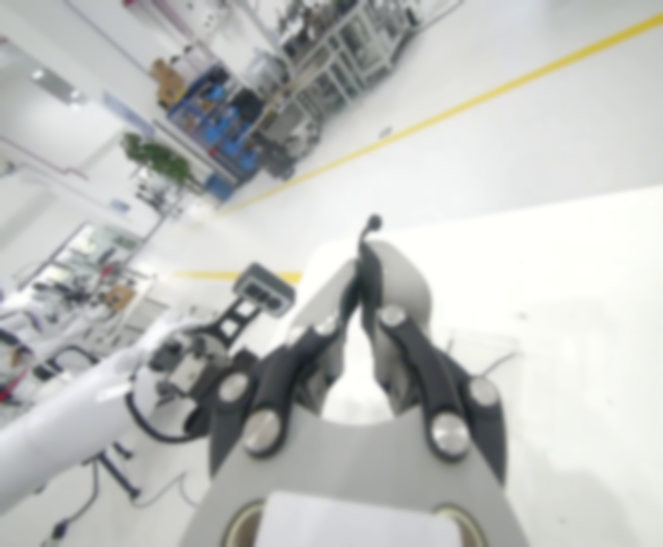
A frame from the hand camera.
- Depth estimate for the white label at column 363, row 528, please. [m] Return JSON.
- {"value_m": 0.05}
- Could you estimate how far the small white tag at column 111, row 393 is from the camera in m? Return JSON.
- {"value_m": 0.29}
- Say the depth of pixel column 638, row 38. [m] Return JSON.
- {"value_m": 1.06}
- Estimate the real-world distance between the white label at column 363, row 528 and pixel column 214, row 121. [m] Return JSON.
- {"value_m": 5.47}
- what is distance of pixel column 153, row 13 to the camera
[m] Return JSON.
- {"value_m": 4.47}
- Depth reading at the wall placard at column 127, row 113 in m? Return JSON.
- {"value_m": 4.31}
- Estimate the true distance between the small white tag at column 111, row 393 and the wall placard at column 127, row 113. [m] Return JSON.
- {"value_m": 5.79}
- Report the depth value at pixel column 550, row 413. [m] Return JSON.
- {"value_m": 0.24}
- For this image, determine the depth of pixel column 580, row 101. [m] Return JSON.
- {"value_m": 1.13}
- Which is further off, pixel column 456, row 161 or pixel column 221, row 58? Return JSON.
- {"value": "pixel column 221, row 58"}
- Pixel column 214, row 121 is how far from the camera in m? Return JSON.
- {"value_m": 4.36}
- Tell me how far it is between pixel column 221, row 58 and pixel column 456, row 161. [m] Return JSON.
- {"value_m": 4.90}
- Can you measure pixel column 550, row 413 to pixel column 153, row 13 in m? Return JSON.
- {"value_m": 7.24}
